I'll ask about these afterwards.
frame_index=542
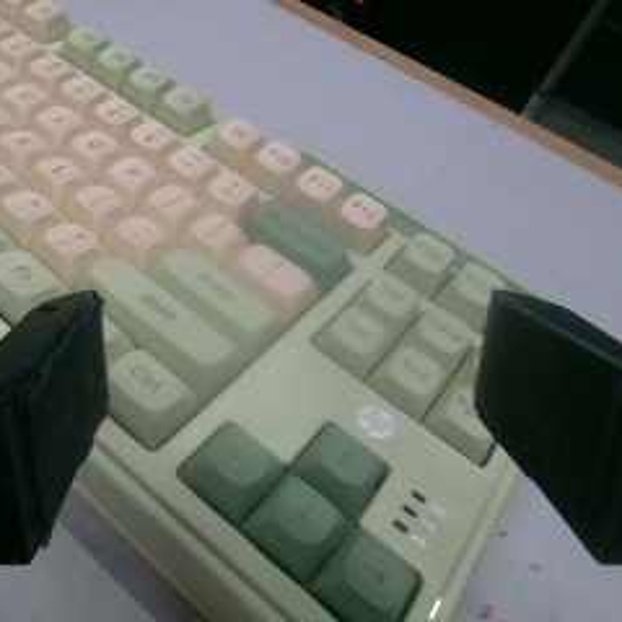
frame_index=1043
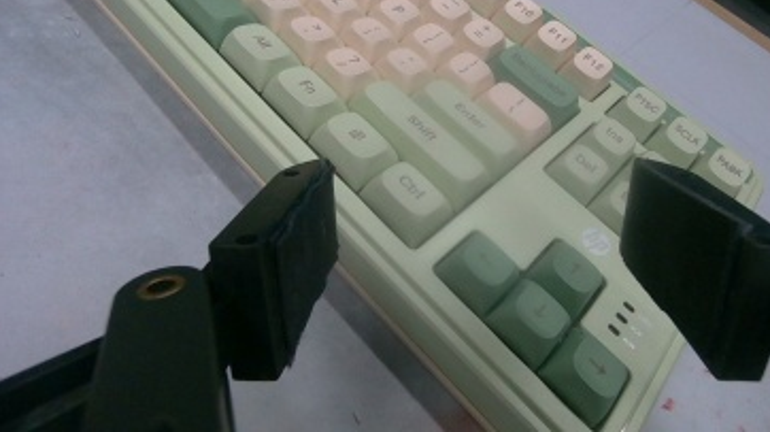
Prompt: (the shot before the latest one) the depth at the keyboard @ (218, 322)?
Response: Close to 15.8cm.

